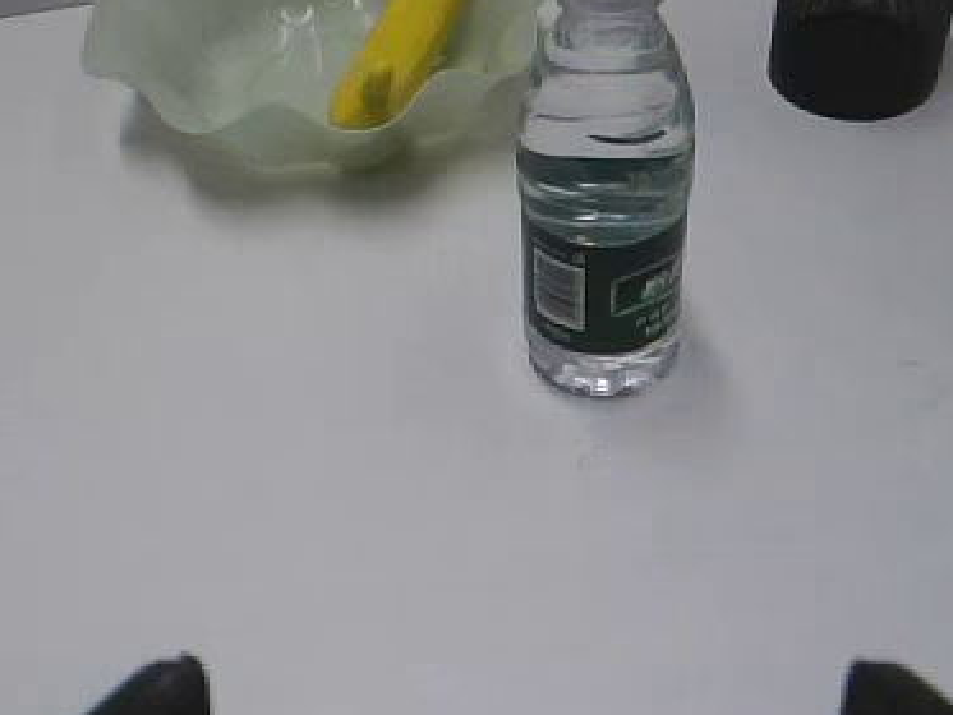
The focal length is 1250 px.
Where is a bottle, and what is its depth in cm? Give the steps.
Pixel: (609, 164)
Edges: (517, 153), (693, 153)
Apparent size = 693 - 517 = 176 px
True size ~ 5.6 cm
Depth = focal length * true size / apparent size = 1250 * 5.6 / 176 = 39.8 cm
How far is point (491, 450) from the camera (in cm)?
45.2
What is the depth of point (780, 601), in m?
0.404
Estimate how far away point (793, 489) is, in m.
0.434
